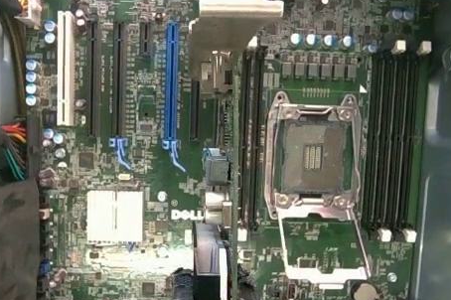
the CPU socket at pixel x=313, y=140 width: 75 mm
